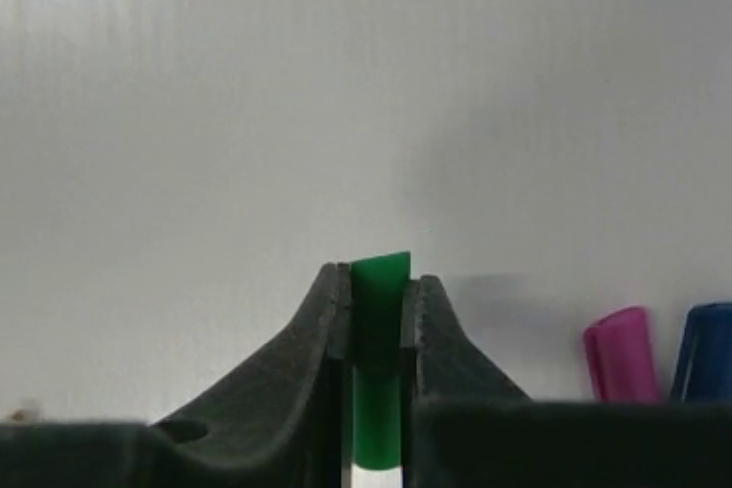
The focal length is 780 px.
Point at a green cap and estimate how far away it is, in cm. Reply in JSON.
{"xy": [377, 389], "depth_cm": 13.6}
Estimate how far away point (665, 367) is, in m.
0.182
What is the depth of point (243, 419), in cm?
7.9
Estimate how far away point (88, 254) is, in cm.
18.8
